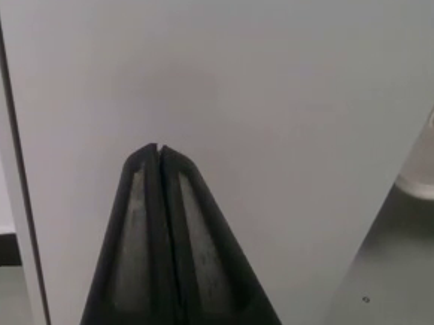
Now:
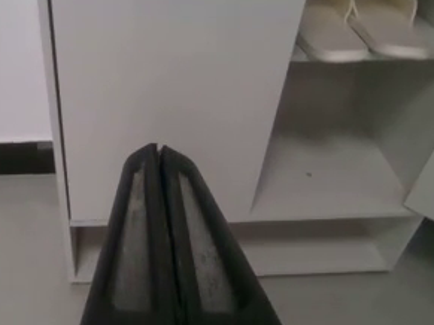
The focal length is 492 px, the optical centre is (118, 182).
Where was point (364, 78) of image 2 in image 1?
hidden
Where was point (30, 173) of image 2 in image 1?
[12, 267]
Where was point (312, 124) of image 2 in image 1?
hidden
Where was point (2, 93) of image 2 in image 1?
out of view
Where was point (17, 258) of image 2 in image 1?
out of view
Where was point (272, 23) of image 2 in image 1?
[353, 175]
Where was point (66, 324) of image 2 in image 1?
out of view
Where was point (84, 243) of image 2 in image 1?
out of view
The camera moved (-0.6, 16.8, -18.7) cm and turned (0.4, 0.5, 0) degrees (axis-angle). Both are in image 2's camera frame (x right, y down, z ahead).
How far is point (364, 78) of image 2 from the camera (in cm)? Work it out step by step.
Same point in image 1: hidden, so can't triangulate
Depth ≈ 90.8 cm
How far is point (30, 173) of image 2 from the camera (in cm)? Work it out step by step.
Same point in image 1: (12, 267)
Lens distortion: small
Corrected for the turn = (12, 267) rotated by (-0.4, -0.5, 0) degrees = (7, 271)
Parallax in y = 271 - 173 = 98 px
Pixels from centre = 271 - 182 = 89 px
Depth = (focal length × move down - pixels from centre × move ahead) / parallax = (492 × 16.8 - 89 × (-18.7)) / 98 = (8265.6 - (-1664.3)) / 98 = 9929.9 / 98 = 101.3 cm
